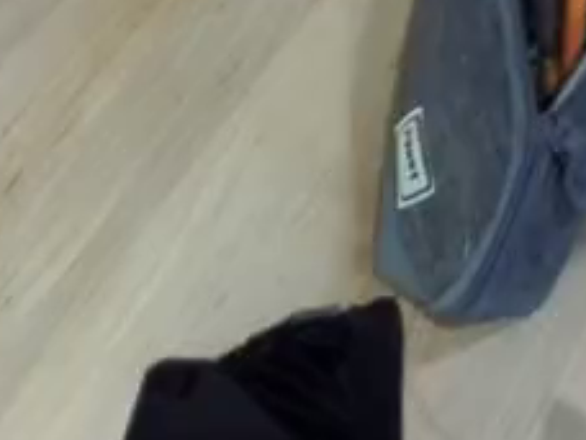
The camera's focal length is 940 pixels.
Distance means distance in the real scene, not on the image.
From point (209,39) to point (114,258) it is 0.110 m.
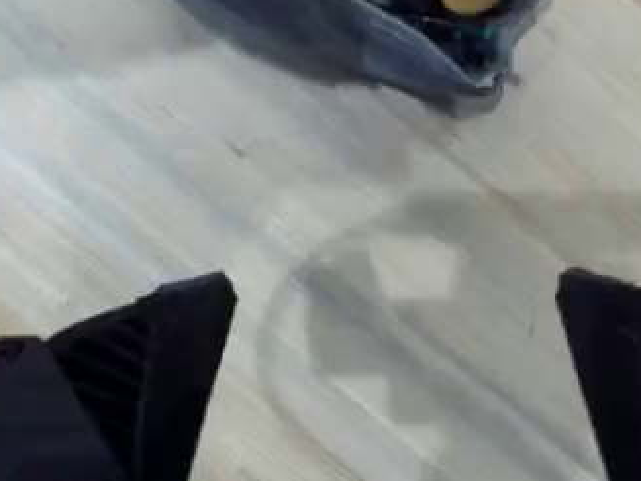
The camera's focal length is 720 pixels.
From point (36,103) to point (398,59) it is 0.225 m.
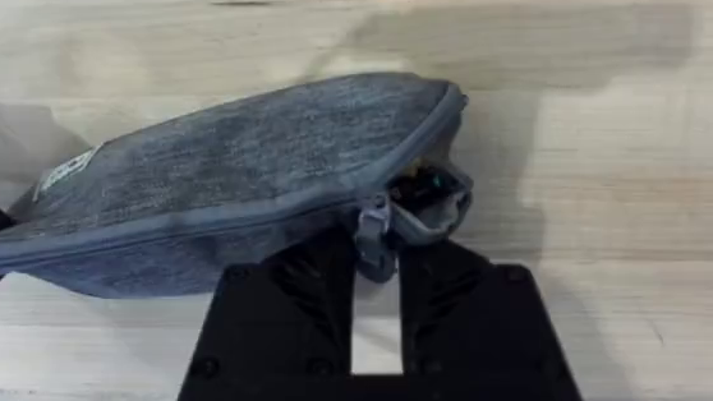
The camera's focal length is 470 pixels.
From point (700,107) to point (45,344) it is 0.396 m.
